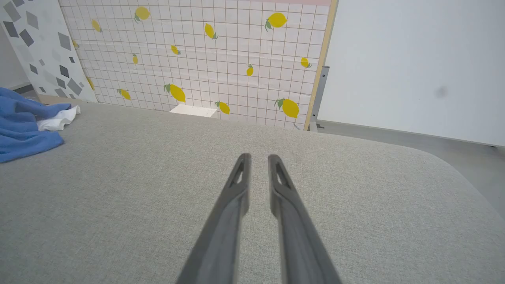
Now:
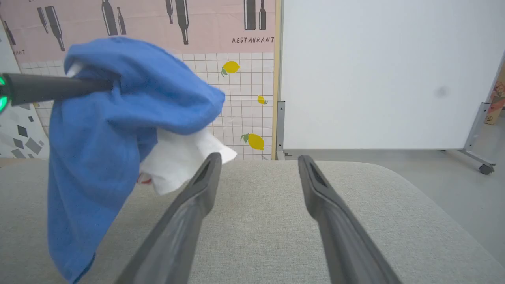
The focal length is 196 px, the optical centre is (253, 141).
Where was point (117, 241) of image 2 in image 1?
[162, 194]
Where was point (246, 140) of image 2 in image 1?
[280, 106]
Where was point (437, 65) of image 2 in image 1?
out of view
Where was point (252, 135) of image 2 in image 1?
[287, 101]
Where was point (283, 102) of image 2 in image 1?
[327, 68]
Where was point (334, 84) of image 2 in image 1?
[391, 53]
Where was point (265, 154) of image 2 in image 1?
[298, 123]
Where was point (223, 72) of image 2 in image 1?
[267, 26]
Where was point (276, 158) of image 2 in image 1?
[308, 129]
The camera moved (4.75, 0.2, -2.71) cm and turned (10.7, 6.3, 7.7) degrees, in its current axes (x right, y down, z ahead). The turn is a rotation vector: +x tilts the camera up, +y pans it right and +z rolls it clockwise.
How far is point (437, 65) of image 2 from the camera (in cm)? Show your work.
In image 1: out of view, so can't triangulate
Depth by eye ≈ 96.1 cm
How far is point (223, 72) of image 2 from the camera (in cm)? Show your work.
In image 1: (267, 26)
Lens distortion: small
Corrected for the turn = (267, 26) rotated by (-10.7, -6.3, -7.7) degrees = (233, 71)
Disparity in x = 233 - 223 = 10 px
Pixels from centre = 233 - 253 = -20 px
Depth = (focal length × move right - pixels from centre × move ahead) / disparity = (196 × 4.75 - (-20) × (-2.71)) / 10 = (931 - 54.2) / 10 = 876.8 / 10 = 87.7 cm
